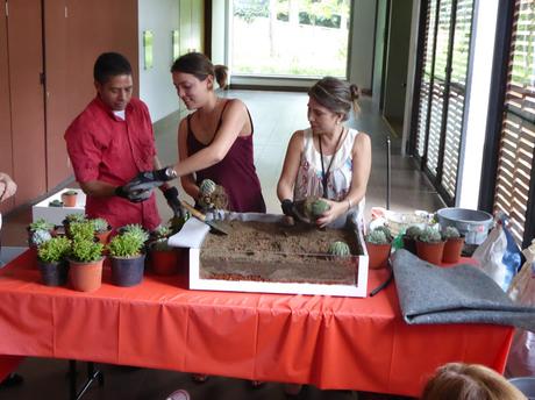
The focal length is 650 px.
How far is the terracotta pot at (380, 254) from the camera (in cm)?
206.1
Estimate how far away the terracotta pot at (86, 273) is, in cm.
185.4
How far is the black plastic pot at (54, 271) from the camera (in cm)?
188.8
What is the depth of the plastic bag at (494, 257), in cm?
257.0
